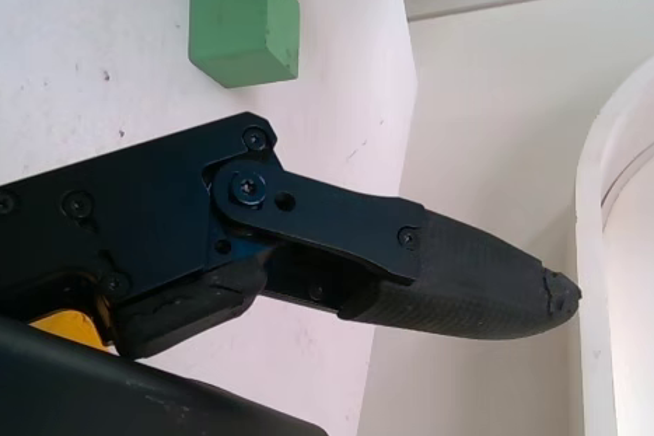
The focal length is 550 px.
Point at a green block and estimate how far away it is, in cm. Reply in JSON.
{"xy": [244, 25], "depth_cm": 28.3}
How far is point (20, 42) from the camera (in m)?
0.20
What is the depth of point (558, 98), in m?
1.04
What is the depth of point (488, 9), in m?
1.22
